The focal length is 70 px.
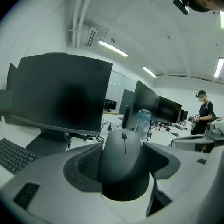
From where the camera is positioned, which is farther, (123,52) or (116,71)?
(116,71)

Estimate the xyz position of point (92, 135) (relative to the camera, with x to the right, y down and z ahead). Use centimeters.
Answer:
(-13.4, 15.8, 42.6)

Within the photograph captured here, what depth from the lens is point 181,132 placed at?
0.704 metres

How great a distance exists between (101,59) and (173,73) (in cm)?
426.5

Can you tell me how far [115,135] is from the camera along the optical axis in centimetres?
10.2

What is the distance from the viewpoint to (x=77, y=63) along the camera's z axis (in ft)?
0.721

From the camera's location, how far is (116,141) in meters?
0.092

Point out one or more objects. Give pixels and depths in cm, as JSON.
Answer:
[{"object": "monitor", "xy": [61, 94], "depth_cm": 22.8}]

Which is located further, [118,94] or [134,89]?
[134,89]

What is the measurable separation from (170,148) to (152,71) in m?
5.125

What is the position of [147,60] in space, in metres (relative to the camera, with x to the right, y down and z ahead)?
(1.824, -2.803, 2.680)

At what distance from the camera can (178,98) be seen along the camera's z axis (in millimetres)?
2645

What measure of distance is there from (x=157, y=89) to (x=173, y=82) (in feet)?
3.901

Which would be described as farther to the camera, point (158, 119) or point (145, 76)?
point (145, 76)

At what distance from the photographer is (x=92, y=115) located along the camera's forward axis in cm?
26.9

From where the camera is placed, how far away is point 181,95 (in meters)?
2.495

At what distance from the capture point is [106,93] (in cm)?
283.6

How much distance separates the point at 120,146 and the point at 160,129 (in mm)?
1029
